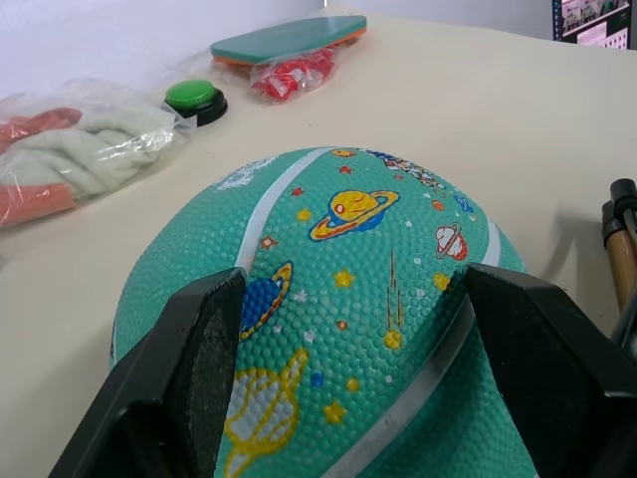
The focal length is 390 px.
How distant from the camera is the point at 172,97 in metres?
0.485

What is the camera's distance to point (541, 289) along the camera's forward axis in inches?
2.84

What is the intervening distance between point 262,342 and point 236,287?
0.53 inches

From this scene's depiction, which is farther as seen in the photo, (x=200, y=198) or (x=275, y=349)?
(x=200, y=198)

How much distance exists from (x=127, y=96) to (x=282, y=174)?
0.411m

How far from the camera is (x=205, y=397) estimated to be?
68 millimetres

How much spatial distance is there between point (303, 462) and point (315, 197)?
0.207 ft

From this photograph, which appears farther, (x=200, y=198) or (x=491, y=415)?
(x=200, y=198)

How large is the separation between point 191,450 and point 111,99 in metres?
0.473

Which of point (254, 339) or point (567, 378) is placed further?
point (254, 339)

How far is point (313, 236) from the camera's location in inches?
3.84

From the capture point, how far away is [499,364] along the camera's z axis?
0.081m

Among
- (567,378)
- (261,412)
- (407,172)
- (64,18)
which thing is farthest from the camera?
(64,18)

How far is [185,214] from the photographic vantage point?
0.425 ft

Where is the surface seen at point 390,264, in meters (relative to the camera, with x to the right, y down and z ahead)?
(0.017, 0.006, 0.093)

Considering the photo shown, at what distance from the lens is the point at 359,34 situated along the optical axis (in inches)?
24.67

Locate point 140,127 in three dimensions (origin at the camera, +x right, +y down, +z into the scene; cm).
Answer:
(-18.0, -11.1, 40.2)

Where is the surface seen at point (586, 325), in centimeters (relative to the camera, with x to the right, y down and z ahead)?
(4.4, 1.5, 6.4)

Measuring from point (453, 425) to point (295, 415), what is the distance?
0.034m

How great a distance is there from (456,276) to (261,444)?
0.192 feet

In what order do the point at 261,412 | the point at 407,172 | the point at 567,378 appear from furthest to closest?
1. the point at 407,172
2. the point at 261,412
3. the point at 567,378

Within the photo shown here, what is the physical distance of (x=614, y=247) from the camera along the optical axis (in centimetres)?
25.8

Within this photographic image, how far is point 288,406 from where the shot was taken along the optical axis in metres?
0.082
